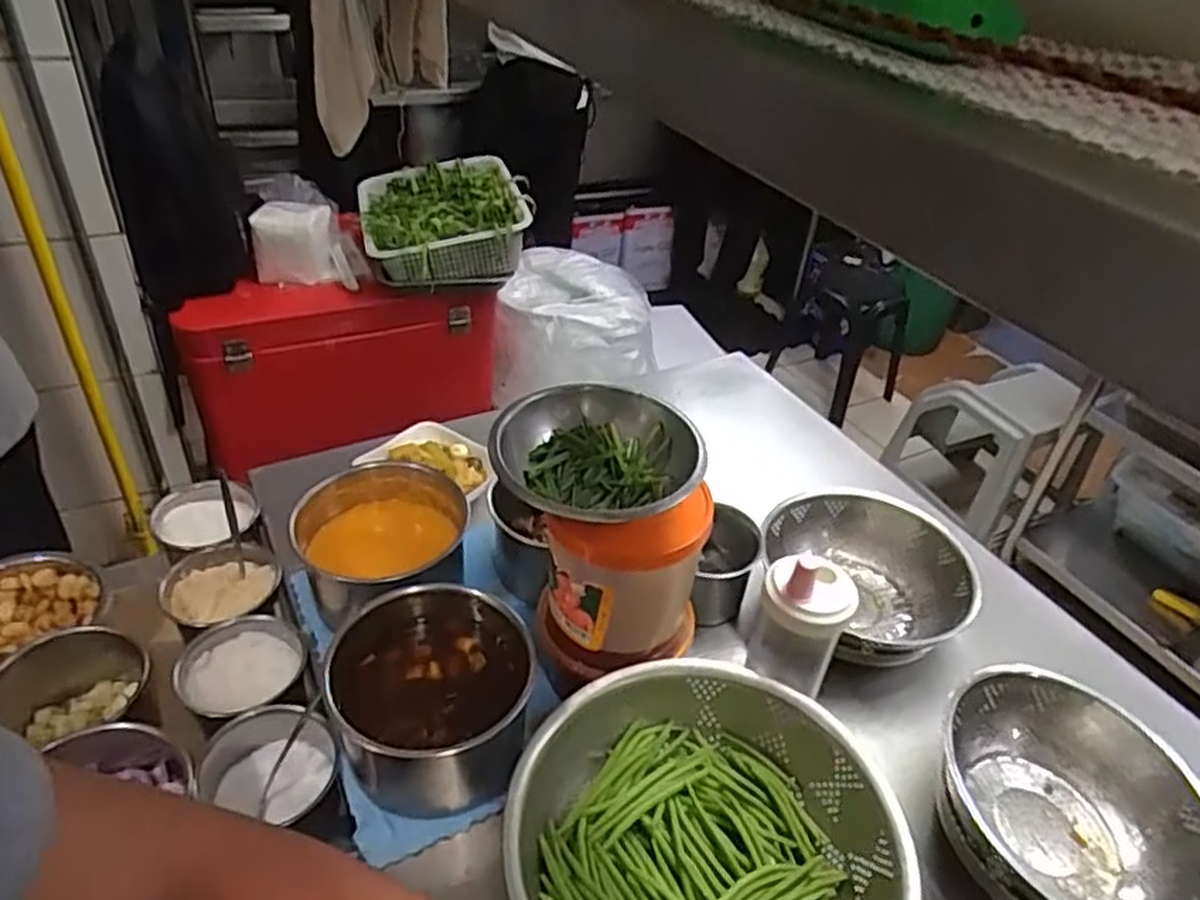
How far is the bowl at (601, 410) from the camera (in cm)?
66.2
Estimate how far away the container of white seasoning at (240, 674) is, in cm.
81.0
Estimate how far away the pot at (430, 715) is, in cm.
71.4
